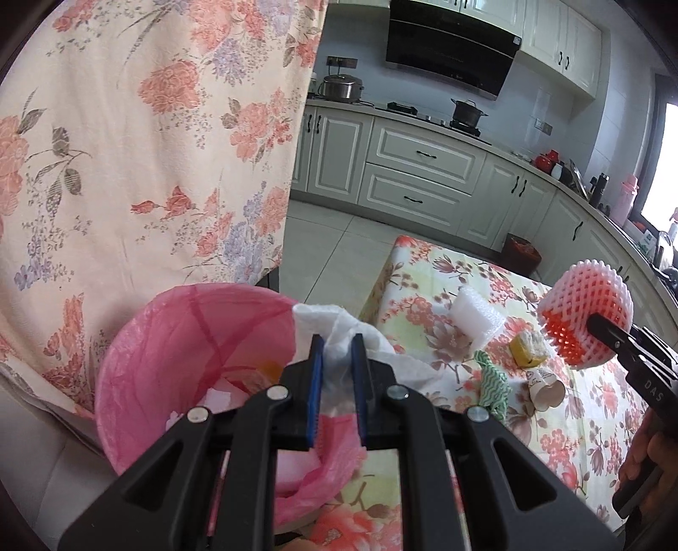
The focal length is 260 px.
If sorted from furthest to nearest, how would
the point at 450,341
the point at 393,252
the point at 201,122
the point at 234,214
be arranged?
the point at 393,252 > the point at 234,214 > the point at 450,341 > the point at 201,122

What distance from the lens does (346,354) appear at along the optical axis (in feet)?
0.387

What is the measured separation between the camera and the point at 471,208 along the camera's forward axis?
60.63 inches

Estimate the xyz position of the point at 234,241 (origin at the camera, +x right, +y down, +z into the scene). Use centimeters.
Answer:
(-19.5, -7.2, 46.3)

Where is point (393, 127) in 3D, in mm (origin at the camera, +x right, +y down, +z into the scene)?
(341, -933, 1390)

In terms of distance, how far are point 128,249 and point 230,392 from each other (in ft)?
0.761

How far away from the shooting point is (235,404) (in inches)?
11.99

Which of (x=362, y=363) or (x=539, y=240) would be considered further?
(x=539, y=240)

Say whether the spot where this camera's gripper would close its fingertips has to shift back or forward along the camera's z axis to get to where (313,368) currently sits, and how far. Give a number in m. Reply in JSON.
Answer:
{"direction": "back", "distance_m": 0.040}

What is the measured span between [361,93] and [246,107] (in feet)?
6.048

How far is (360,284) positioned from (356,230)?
0.518 m

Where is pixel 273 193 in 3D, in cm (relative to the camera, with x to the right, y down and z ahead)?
(-14.6, -19.6, 56.0)

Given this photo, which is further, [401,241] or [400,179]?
[400,179]

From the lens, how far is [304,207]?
185.5 centimetres

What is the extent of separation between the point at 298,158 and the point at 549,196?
1.776 m

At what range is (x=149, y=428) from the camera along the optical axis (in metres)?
0.199

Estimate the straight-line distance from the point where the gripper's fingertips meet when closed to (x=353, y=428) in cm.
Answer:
7.7

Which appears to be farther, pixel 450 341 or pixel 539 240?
pixel 539 240

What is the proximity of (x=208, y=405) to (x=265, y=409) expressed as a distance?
0.301 m

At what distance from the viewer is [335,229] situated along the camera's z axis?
1.686 metres

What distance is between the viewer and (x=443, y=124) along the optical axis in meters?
1.338

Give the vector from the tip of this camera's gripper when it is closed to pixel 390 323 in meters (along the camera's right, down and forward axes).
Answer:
(0.072, 0.025, 0.220)

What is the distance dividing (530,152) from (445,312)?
2.143 metres

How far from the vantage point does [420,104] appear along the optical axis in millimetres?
1627

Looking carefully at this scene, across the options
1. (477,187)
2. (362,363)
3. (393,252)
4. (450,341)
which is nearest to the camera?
(362,363)

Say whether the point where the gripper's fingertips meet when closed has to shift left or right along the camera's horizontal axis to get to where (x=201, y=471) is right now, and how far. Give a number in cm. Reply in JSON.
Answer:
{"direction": "left", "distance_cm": 3.5}

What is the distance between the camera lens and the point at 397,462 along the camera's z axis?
0.212 meters
